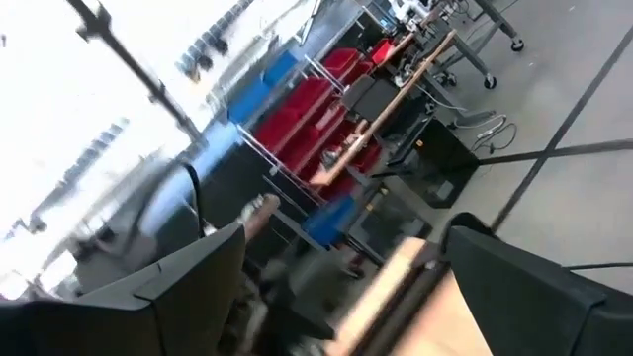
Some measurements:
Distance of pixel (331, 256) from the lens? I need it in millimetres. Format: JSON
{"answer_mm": 2893}

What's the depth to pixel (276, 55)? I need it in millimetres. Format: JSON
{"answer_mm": 3689}

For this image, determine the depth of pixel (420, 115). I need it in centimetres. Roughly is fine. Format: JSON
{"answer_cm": 304}

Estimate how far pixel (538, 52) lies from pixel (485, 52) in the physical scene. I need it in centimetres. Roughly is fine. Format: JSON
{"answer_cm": 130}

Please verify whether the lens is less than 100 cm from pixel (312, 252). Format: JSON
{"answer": false}

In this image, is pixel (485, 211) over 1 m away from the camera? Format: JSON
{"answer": true}

